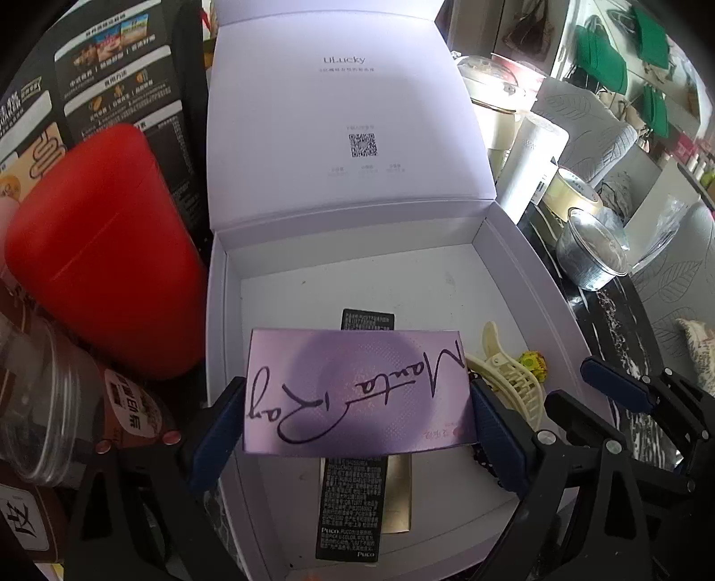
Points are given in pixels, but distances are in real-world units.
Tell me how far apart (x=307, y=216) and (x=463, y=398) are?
0.142 meters

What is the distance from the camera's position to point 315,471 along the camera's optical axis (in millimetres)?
141

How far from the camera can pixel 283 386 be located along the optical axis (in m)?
0.095

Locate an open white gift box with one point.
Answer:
(527,285)

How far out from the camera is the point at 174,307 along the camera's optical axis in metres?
0.128

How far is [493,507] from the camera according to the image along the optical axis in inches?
5.04

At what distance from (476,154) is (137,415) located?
300 millimetres

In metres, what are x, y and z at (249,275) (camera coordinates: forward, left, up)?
(0.204, 0.084, 0.021)

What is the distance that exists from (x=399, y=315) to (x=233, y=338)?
0.117 m

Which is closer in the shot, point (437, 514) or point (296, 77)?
point (437, 514)

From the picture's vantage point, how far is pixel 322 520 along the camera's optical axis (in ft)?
0.269

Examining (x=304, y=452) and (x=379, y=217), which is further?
(x=379, y=217)

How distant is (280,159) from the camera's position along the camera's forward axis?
0.162 metres

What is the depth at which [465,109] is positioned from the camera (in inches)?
7.15

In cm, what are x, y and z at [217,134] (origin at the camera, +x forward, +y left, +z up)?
(15.0, 9.9, 12.0)

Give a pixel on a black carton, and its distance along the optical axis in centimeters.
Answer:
(349, 505), 8.6 centimeters

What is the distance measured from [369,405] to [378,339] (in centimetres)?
2.6

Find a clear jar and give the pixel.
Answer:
(58, 402)

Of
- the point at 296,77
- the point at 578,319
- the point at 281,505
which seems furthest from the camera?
the point at 578,319

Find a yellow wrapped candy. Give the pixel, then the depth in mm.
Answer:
[532, 362], 159 mm

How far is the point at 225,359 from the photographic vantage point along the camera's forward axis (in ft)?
0.456

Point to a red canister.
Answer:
(102,250)
